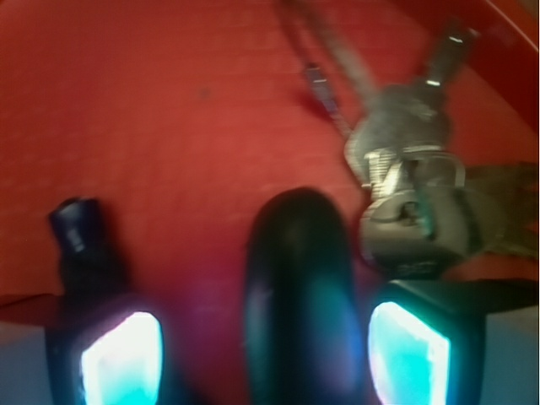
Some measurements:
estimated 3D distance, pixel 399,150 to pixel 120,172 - 3.1 inches
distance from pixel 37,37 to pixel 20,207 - 2.5 inches
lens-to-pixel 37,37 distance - 3.7 inches
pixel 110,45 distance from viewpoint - 3.5 inches
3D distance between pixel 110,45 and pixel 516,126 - 5.1 inches
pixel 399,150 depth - 2.8 inches
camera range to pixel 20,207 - 3.4 inches
